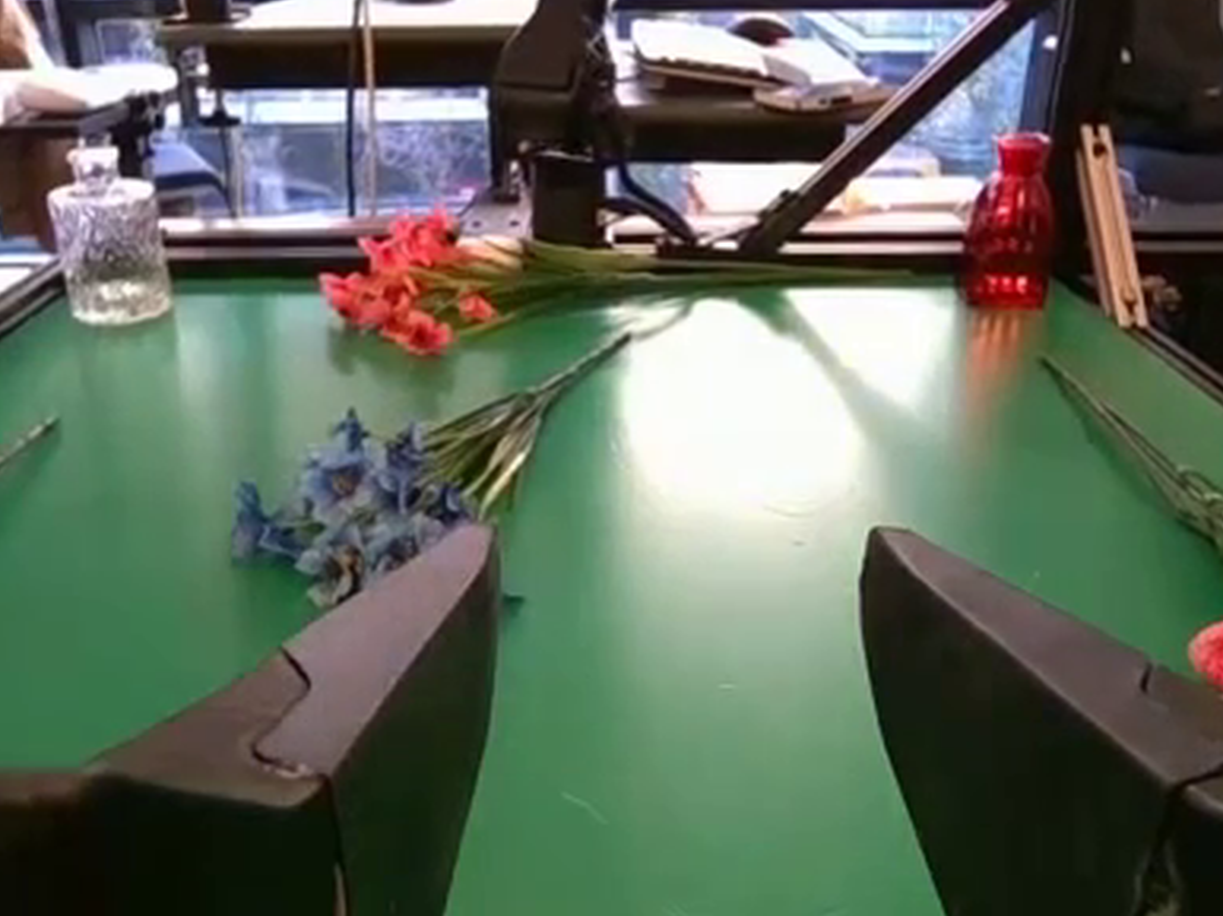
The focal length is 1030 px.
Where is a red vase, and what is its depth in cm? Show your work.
Position in the image: (1012, 226)
Edges: (971, 220), (1053, 220)
Apparent size = 1053 - 971 = 82 px
Physical size ≈ 5.4 cm
Distance = focal length · physical size / apparent size = 1030 · 5.4 / 82 = 67.8 cm
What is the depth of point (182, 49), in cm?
108.0
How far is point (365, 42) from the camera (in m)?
1.054
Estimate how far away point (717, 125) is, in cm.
106.6
